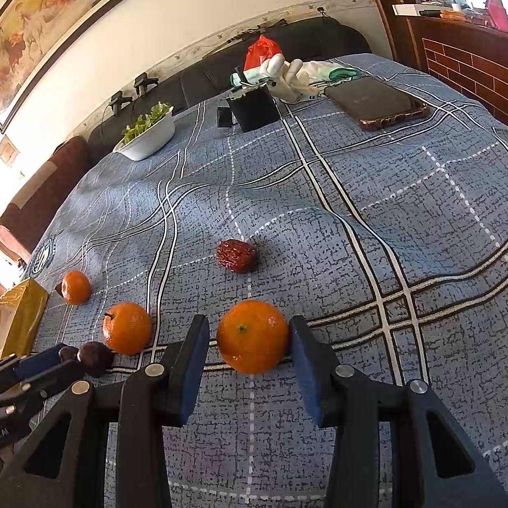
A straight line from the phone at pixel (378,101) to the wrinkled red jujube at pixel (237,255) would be 224 mm long.
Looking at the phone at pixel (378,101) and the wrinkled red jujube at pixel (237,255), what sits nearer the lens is the wrinkled red jujube.
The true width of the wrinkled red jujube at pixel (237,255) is 20 mm.
